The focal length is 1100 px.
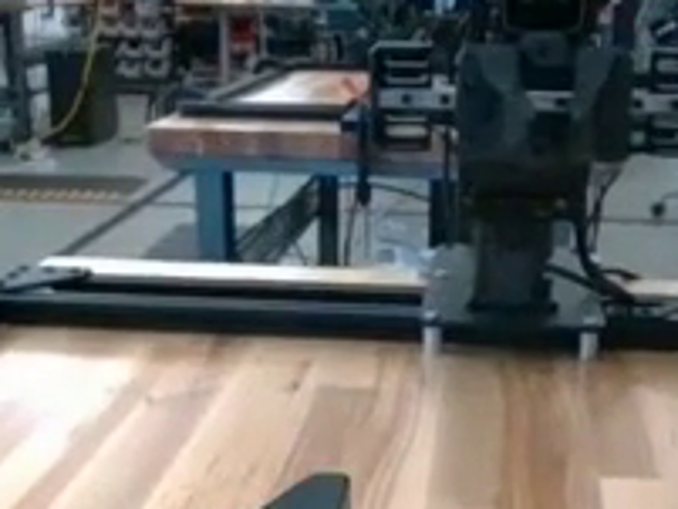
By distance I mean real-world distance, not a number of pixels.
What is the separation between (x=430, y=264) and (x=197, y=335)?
0.182 m

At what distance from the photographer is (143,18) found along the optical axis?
5.773 metres

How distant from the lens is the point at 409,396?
26.39 inches

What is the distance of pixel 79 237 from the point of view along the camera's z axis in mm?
4503

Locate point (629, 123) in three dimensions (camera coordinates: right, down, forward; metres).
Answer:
(0.153, -0.069, 0.569)

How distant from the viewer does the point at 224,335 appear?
781 millimetres

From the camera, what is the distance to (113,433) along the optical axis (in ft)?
2.049

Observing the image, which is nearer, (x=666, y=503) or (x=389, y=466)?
(x=666, y=503)

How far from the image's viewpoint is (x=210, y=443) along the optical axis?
23.91 inches

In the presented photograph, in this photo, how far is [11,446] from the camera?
60.6 cm

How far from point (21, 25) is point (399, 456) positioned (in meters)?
5.566

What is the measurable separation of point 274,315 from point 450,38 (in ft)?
0.873

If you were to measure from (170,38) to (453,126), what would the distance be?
5334 millimetres

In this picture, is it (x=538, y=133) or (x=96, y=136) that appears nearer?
(x=538, y=133)

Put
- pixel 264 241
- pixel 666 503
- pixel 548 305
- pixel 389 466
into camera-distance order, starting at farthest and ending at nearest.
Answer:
pixel 264 241
pixel 548 305
pixel 389 466
pixel 666 503

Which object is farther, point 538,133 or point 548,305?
point 548,305

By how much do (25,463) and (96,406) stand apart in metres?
0.078

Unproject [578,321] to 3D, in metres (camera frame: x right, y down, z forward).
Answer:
(0.166, 0.047, 0.738)

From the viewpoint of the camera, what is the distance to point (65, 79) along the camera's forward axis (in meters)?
5.893

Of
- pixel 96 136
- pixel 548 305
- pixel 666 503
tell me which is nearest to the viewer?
pixel 666 503

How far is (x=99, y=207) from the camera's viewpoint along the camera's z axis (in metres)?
5.095

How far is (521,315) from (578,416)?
0.412ft

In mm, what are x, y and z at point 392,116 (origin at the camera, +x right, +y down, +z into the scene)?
(33, -78, 631)
